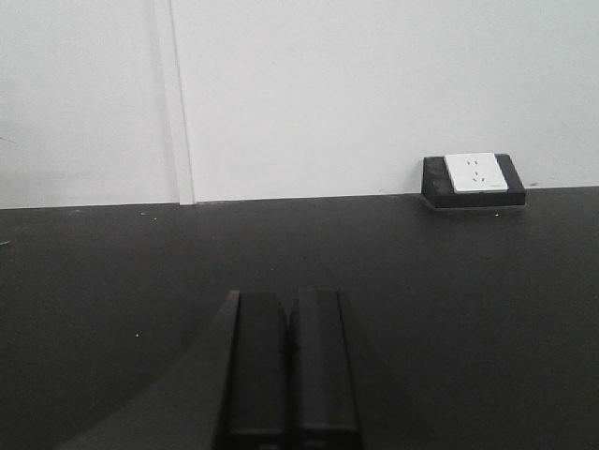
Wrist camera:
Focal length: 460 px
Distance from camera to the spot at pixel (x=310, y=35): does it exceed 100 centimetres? no
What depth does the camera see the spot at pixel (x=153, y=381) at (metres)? roughly 0.379 metres
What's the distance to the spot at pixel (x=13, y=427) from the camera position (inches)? roughly 13.3 inches
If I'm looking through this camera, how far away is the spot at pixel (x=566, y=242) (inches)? roughly 24.0 inches
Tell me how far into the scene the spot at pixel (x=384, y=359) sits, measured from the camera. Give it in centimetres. roughly 39.6 centimetres
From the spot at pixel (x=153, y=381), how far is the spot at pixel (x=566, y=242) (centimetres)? roughly 53.2 centimetres
